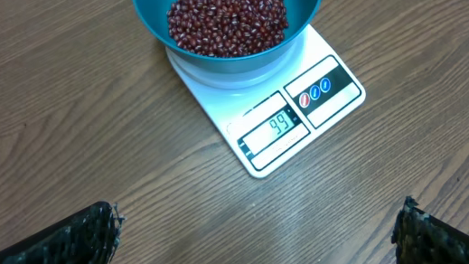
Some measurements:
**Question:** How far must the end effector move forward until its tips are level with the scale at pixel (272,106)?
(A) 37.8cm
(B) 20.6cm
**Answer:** (B)

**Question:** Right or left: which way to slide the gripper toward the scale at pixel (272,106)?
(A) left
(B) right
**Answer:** (B)

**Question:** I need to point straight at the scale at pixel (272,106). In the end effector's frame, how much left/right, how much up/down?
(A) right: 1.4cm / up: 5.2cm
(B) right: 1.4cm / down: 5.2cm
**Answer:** (B)

